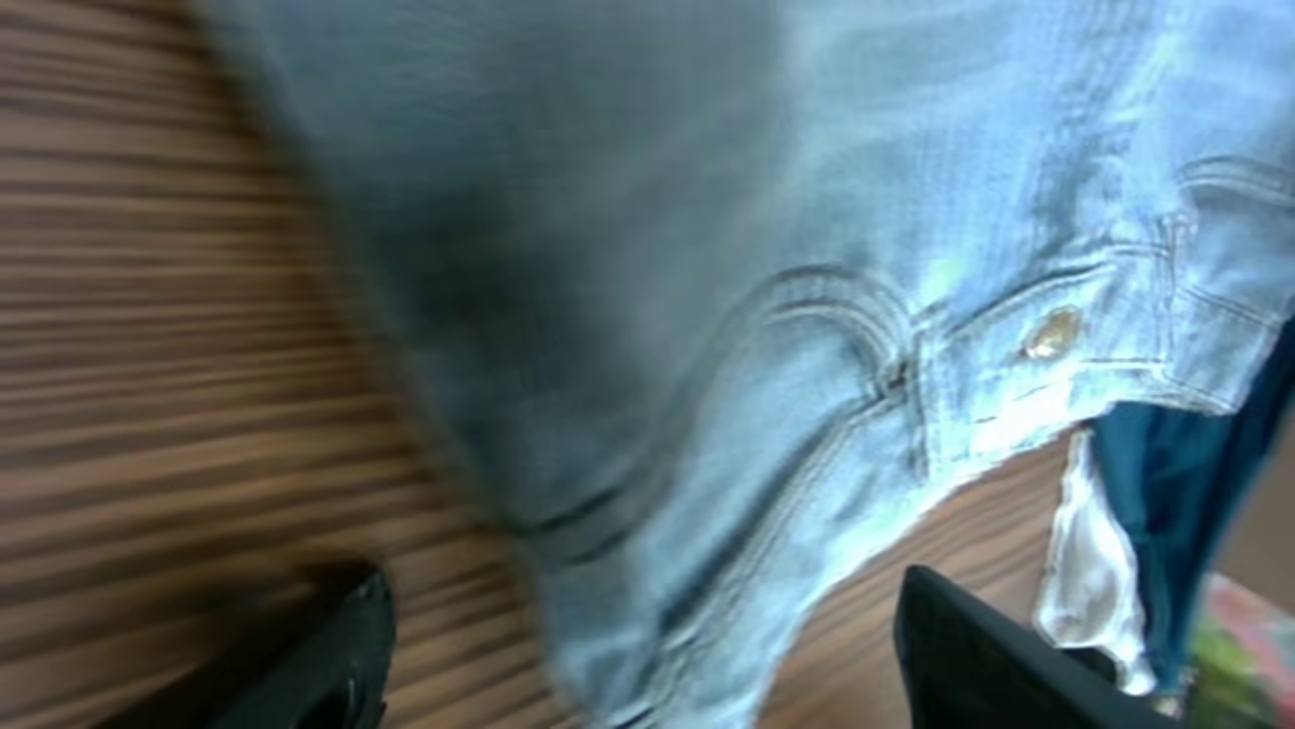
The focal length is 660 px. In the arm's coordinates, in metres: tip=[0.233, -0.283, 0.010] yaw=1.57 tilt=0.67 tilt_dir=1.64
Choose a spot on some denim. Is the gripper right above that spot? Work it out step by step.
Denim: at (725, 221)
Spot straight below the gripper: (559, 521)
Gap right in the image: about 0.036 m
Gap up in the image: about 0.046 m
Image right, in the arm's axes = (cos(yaw), sin(yaw)) = (cos(1.57), sin(1.57)) = (0.001, 1.000)
Image up, in the arm's axes = (-sin(yaw), cos(yaw)) = (-1.000, 0.001)
Move = gap right * image right + gap up * image up = 0.036 * (0.001, 1.000) + 0.046 * (-1.000, 0.001) = (-0.046, 0.036) m
Goal = tip + move = (0.233, -0.283) + (-0.046, 0.036) = (0.187, -0.247) m
Distance to move = sqrt((-0.046)^2 + 0.036^2) = 0.058 m
Lined up (within 0.02 m)? 0.058 >= 0.02, so no
